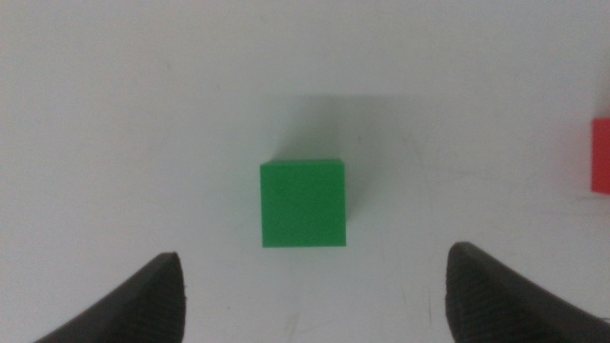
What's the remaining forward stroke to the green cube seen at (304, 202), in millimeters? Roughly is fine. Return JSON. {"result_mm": 123}
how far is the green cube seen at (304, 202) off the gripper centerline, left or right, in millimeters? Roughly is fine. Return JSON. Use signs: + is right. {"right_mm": -5}
